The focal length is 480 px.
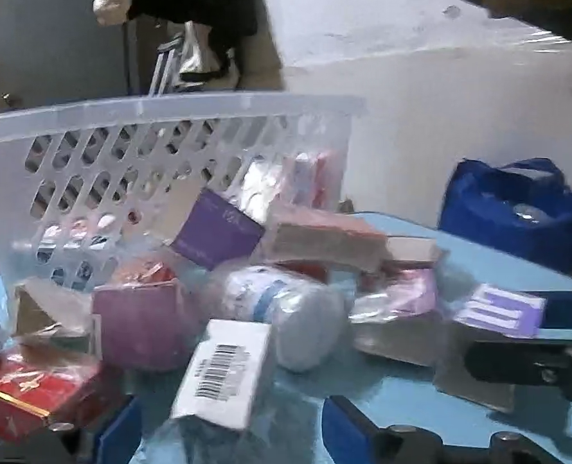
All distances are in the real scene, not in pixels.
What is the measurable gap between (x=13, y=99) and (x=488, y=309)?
2.63m

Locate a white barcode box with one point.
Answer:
(228, 374)

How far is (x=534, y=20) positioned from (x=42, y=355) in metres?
0.64

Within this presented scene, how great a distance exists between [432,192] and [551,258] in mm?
362

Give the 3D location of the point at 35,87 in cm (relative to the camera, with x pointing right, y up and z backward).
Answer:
(-131.4, 82.6, -225.3)

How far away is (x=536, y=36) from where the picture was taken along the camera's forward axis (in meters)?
0.68

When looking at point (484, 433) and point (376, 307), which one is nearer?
point (484, 433)

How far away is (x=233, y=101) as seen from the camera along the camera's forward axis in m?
0.27

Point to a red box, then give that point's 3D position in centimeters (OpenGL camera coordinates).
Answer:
(26,393), at (-9.4, -5.7, -14.8)

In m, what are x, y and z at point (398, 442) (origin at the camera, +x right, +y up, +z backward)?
(0.026, -0.046, -0.098)

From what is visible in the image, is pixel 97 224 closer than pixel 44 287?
No

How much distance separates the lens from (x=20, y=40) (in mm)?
2139

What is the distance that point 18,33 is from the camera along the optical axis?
2.12m

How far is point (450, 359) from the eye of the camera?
0.19 meters

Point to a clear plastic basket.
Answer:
(154,124)

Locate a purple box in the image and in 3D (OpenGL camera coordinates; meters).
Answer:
(504, 310), at (0.094, -0.030, -0.187)

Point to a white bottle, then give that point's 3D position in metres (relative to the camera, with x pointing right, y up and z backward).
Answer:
[283, 310], at (-0.001, -0.032, -0.197)

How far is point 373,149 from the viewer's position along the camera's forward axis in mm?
1075

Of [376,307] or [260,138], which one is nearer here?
[376,307]

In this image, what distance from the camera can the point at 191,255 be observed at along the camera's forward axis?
241 millimetres

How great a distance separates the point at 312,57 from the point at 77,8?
1.81 m

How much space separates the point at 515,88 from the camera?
73.5cm
